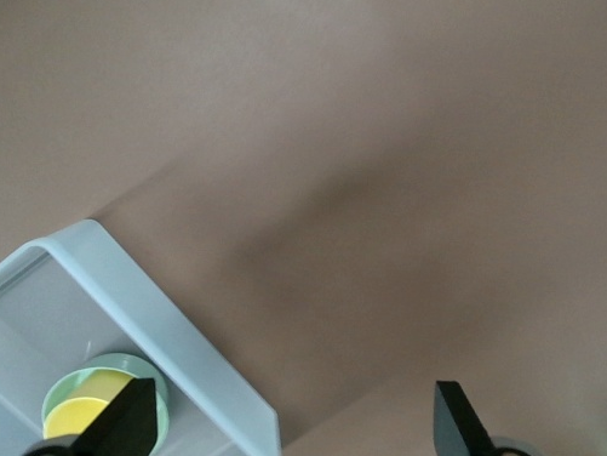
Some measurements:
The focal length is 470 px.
Q: Tell me how far into the scene point (370, 79) sits, measured from the camera.
A: 0.429 m.
Q: Tell me how far into the scene point (167, 437) sits, measured from the camera.
A: 0.548 m.
Q: Tell me how far into the scene point (416, 371) sits, measured from the camera.
A: 0.532 m.
Q: Tell me how far into the scene point (597, 124) sits, measured from the camera.
A: 0.444 m.
Q: Tell me how far into the scene point (82, 97) sits, measured from the camera.
A: 0.433 m.
Q: Tell me how far into the scene point (487, 246) sits, measured from the camera.
A: 0.485 m.
Q: Please give distance of point (82, 97) from point (597, 124).
A: 0.493 m.
Q: Checking: how far is point (399, 406) from my camera right now?
A: 0.547 m.
